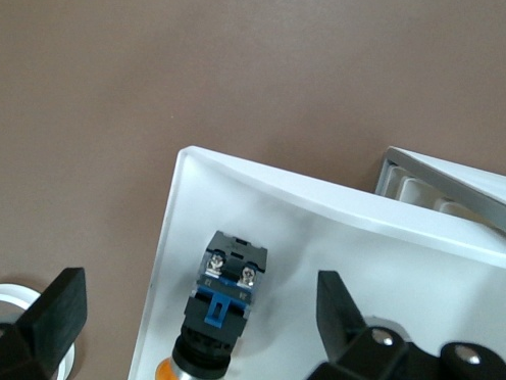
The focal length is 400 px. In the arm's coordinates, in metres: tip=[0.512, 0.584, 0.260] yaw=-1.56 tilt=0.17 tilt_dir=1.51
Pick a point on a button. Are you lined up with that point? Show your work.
Button: pixel (225, 289)
Where the gripper would land: (217, 255)
Error right in the image ≈ 0.005 m
Error up in the image ≈ -0.013 m
Image right, in the arm's axes = (cos(yaw), sin(yaw)) = (cos(-1.56), sin(-1.56)) = (0.011, -1.000)
Image up, in the arm's axes = (-sin(yaw), cos(yaw)) = (1.000, 0.011)
Move = error right × image right + error up × image up = 0.005 × (0.011, -1.000) + (-0.013) × (1.000, 0.011) = (-0.013, -0.005) m
Target = tip + move = (0.512, 0.584) + (-0.013, -0.005) = (0.499, 0.579) m
Distance to move = √((-0.013)² + (-0.005)²) = 0.014 m
Lined up (within 0.02 m)? 0.014 < 0.02, so yes
